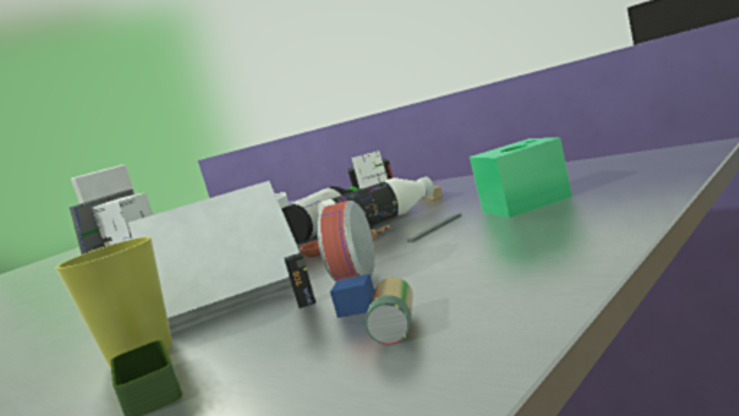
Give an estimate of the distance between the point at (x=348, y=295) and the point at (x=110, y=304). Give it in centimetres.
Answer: 21.4 cm.
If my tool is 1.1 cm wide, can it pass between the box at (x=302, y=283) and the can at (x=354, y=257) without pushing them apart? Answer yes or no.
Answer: Yes.
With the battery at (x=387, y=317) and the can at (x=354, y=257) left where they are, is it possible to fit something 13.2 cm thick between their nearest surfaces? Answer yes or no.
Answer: No.
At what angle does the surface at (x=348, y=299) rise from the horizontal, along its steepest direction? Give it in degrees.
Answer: 90°.
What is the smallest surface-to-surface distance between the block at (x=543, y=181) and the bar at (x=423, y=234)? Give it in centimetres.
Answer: 2.8 cm.
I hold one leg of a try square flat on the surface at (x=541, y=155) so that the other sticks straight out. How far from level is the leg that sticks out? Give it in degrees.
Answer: 0°.
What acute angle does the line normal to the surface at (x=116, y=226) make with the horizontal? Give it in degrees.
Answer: 0°.
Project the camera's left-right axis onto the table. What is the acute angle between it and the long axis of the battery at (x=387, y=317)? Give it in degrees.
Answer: 83°.
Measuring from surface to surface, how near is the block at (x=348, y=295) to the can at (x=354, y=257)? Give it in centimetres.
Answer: 3.2 cm.
